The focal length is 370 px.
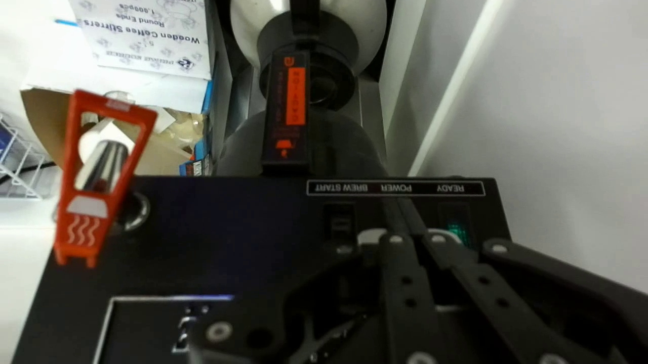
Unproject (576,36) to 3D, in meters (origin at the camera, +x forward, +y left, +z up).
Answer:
(0.229, -0.154, 0.091)

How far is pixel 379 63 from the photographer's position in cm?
53.5

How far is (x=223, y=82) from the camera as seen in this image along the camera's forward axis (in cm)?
55.4

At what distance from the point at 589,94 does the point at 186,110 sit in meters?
0.474

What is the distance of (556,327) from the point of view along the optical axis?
0.105 m

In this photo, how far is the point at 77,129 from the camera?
0.428ft

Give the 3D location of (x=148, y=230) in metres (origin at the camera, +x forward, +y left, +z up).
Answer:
(0.176, 0.084, -0.022)

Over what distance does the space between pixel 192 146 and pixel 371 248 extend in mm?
659

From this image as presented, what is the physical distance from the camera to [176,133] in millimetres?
689

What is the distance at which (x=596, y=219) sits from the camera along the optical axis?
21.5 centimetres

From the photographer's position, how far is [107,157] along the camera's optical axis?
0.143 m

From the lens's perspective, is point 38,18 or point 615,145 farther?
point 38,18

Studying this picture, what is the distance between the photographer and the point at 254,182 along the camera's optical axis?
193 mm

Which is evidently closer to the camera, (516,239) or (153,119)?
(153,119)

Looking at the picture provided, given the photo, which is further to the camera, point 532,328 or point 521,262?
point 521,262

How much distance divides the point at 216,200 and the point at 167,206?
24mm

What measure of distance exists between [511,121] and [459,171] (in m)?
0.114

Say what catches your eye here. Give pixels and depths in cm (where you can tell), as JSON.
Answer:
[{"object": "red handle tag", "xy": [102, 182], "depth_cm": 13.6}, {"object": "green ready light", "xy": [457, 233]}, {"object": "POWER label", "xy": [396, 187], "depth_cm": 19.5}, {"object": "black lid", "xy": [309, 55]}, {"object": "brew start switch", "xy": [339, 222], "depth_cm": 18.3}, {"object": "open carton", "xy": [46, 117], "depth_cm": 55.2}]
